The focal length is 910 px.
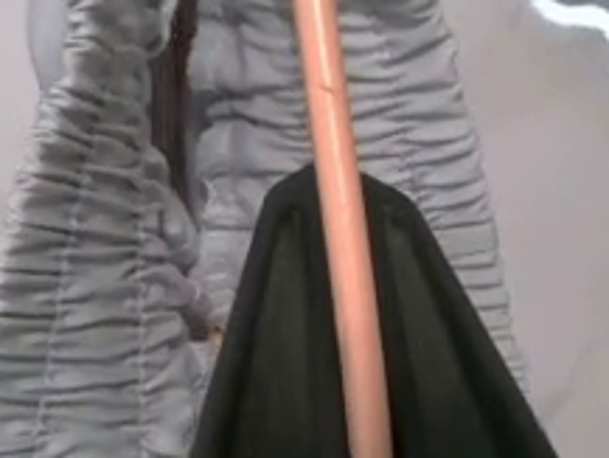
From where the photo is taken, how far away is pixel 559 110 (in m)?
1.474

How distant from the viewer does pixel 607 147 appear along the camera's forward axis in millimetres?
1458

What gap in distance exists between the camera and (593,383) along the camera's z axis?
4.066 feet

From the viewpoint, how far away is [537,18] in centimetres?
157.2
